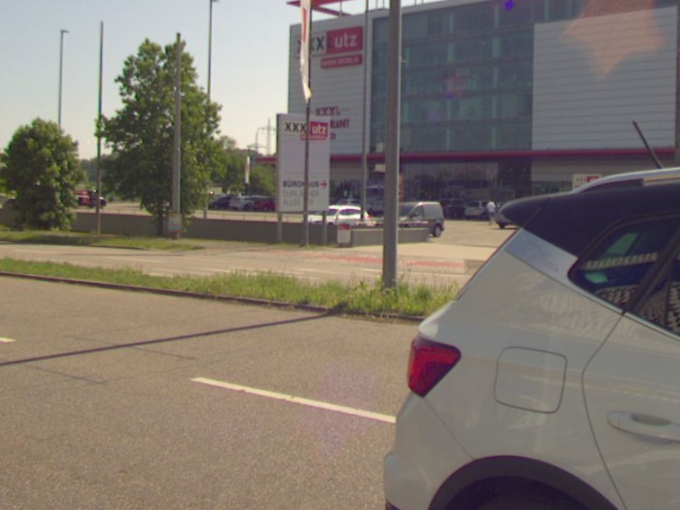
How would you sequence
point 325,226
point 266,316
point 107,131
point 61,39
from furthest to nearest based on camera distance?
point 61,39 → point 325,226 → point 107,131 → point 266,316

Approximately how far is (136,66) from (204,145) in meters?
5.40

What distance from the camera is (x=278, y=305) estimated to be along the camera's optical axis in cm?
1175

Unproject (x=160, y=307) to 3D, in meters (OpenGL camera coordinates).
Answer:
(-2.37, -0.67, -12.03)

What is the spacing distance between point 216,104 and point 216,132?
1.57 m

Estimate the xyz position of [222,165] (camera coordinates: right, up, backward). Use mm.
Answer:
(-6228, 4593, -47254)

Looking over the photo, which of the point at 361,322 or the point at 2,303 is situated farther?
the point at 2,303

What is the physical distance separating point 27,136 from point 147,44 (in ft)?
41.8

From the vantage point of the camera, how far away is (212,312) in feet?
37.3

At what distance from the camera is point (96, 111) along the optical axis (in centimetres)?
4881

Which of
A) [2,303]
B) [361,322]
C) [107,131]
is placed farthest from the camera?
[107,131]

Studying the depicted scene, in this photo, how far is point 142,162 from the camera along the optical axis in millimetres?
44888

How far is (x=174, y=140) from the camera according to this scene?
141ft

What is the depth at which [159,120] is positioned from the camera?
1754 inches

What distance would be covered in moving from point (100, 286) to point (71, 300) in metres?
1.50

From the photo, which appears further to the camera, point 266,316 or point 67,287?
point 67,287

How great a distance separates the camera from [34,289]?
14.8 metres

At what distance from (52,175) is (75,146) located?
3296 millimetres

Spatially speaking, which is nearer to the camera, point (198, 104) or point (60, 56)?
point (198, 104)

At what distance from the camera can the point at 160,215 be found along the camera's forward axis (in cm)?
4673

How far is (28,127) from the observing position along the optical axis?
5470 centimetres

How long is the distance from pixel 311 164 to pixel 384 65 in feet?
95.5

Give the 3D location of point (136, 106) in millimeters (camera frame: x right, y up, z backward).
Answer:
(-10493, 7476, -46176)
